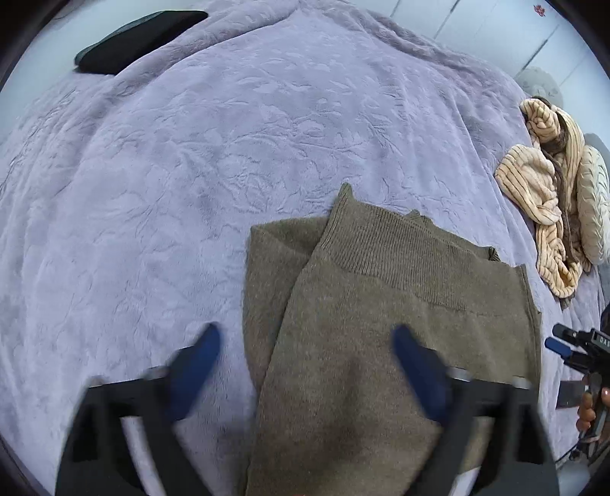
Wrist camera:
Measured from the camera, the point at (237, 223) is 0.164 m away.
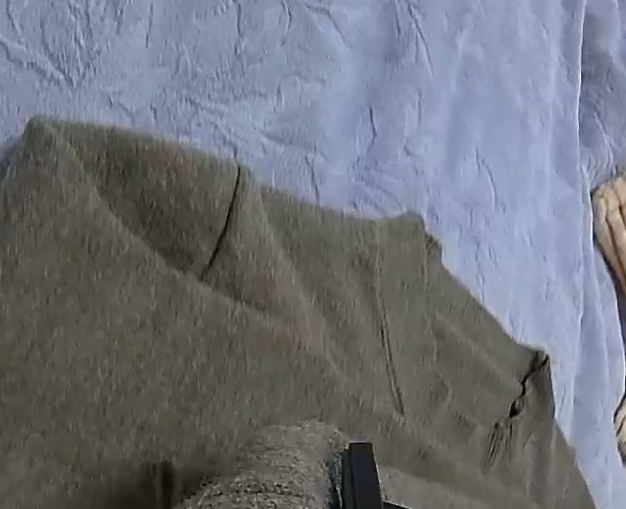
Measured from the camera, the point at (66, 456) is 0.120 m away.
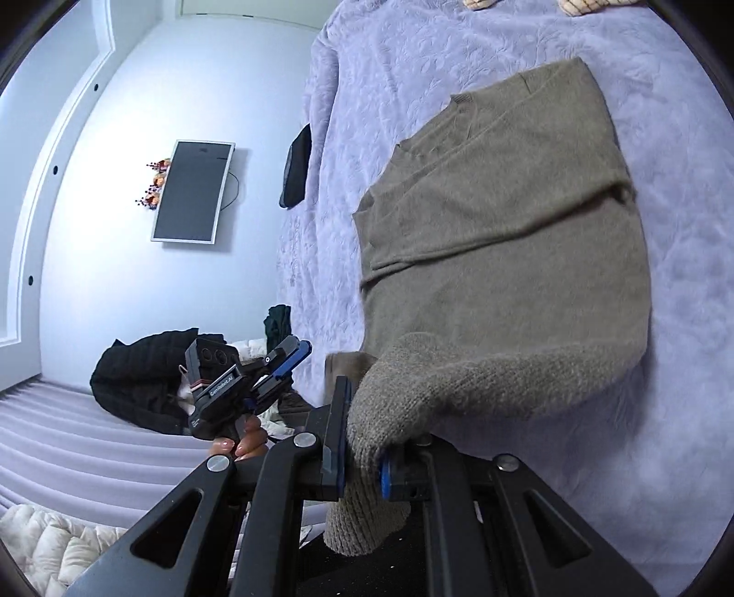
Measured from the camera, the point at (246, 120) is 1.391 m away.
